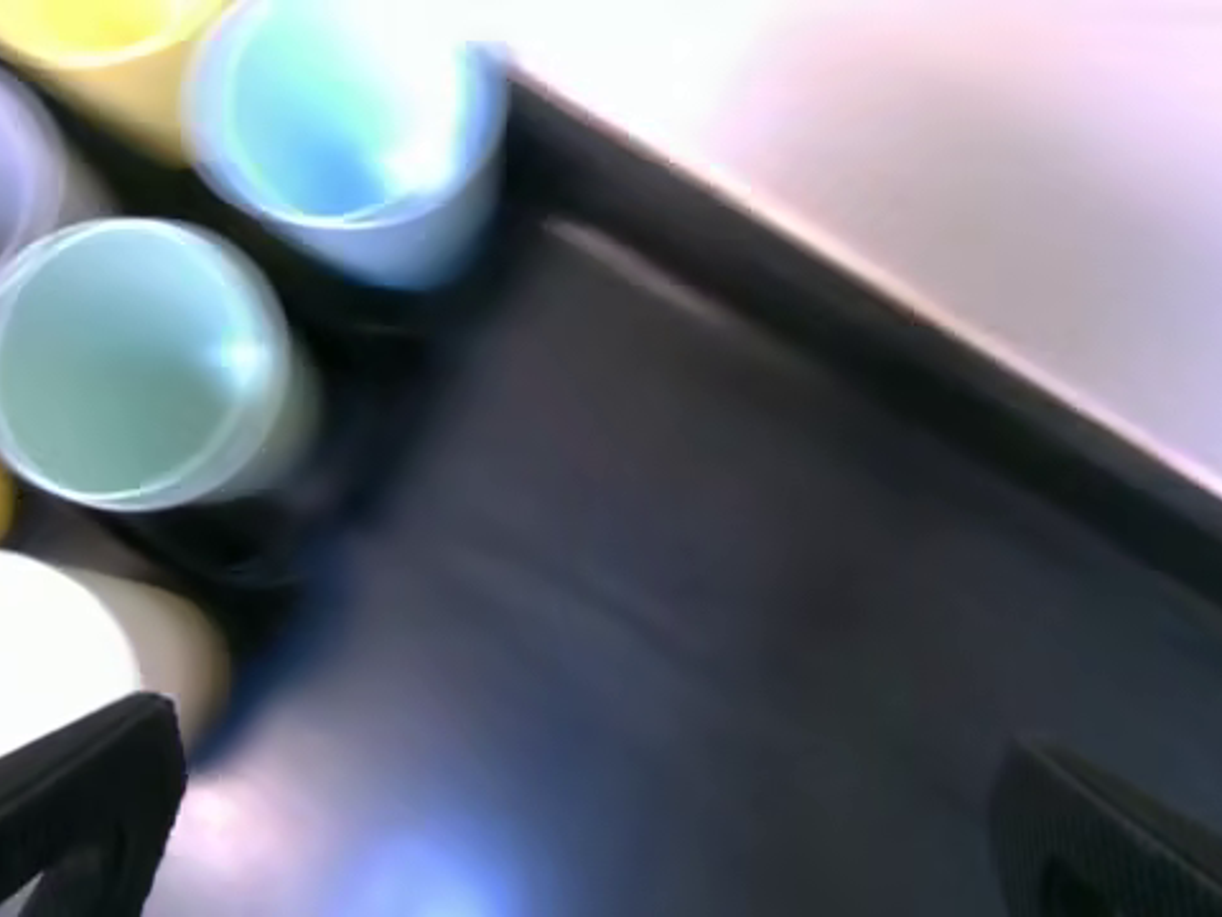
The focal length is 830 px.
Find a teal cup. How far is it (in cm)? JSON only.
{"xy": [131, 357], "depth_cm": 22.1}
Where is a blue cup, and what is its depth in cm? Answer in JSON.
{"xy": [337, 115], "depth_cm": 23.4}
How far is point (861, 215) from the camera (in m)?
0.256
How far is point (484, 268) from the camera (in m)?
0.279
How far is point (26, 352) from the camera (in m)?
0.197
